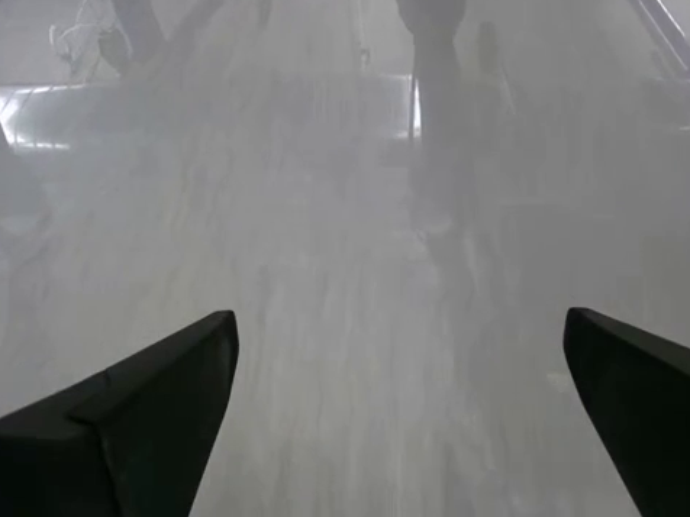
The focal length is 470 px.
Report the depth value at the point at x=216, y=348. Report lengths in centimeters.
9.3 centimetres

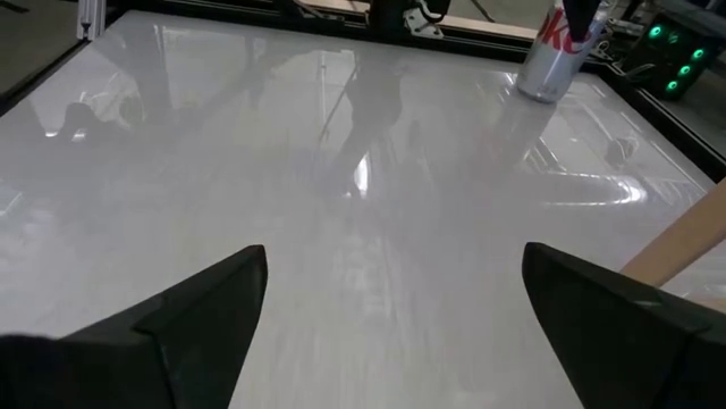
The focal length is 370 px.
Report the depth value at the point at x=44, y=209. Report lengths in centimeters.
25.1 centimetres

